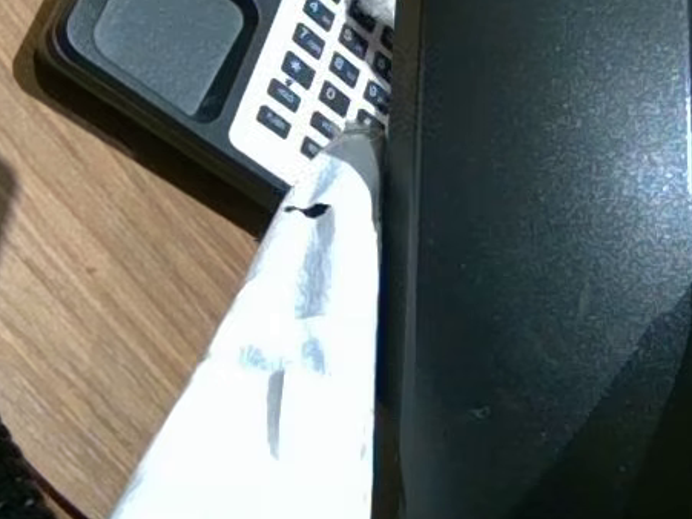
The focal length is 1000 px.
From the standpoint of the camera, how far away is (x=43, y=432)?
0.334m

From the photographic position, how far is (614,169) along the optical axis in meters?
0.099

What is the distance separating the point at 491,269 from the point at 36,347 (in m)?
0.271

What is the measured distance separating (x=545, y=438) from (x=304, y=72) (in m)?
0.330

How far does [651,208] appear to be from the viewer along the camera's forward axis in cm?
9.7

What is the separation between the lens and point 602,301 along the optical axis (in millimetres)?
96

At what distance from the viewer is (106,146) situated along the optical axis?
0.375 meters

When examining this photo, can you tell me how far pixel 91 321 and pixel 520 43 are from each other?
0.279 meters

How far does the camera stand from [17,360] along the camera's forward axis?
1.097 ft

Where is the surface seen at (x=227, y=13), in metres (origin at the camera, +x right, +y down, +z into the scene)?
(-0.045, -0.097, 0.392)

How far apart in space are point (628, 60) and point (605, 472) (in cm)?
4.2

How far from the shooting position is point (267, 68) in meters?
0.398

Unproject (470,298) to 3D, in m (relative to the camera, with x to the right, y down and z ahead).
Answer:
(0.012, 0.004, 0.096)

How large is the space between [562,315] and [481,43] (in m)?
0.030

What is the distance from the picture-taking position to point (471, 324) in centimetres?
9.6

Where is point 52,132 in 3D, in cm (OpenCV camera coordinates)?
(-10.3, -4.5, 36.2)

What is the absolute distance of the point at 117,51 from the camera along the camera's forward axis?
0.363 m
